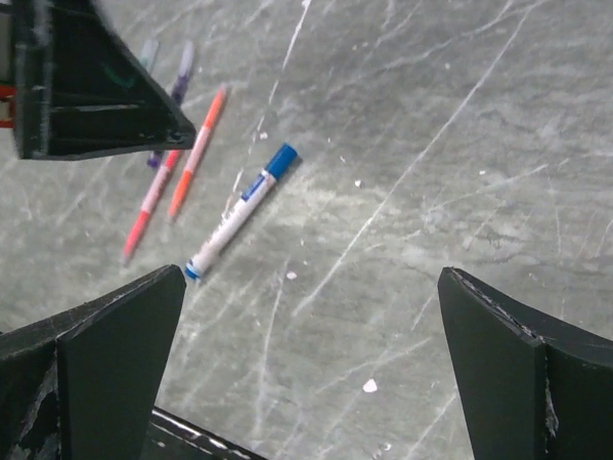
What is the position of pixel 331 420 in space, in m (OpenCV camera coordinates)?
(0.018, 0.136, 0.318)

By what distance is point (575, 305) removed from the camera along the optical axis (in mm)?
286

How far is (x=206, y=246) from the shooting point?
389mm

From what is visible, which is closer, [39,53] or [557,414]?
[557,414]

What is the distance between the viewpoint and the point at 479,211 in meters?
0.329

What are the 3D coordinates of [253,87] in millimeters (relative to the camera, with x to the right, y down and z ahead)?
(-53, -144, 450)

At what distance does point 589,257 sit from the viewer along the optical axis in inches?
11.49

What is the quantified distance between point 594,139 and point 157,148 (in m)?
0.303

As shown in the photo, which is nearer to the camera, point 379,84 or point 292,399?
point 292,399

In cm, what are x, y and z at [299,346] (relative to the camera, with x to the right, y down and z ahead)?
(-0.5, 9.0, 34.4)

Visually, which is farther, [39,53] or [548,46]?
[548,46]

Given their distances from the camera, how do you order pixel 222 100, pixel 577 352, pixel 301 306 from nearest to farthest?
1. pixel 577 352
2. pixel 301 306
3. pixel 222 100

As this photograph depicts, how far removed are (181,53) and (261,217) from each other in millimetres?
240

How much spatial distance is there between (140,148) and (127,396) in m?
0.152

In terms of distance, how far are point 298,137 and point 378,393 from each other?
0.230 meters

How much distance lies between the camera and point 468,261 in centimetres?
32.0

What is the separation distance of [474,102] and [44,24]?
30.6cm

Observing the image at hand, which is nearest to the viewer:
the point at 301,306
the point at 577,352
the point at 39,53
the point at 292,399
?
the point at 577,352

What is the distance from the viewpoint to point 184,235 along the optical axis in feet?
1.371

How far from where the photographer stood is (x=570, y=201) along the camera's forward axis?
0.308 metres

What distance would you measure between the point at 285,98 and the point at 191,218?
0.477 ft

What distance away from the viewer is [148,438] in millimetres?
362

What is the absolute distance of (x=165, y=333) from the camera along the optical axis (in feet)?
0.457
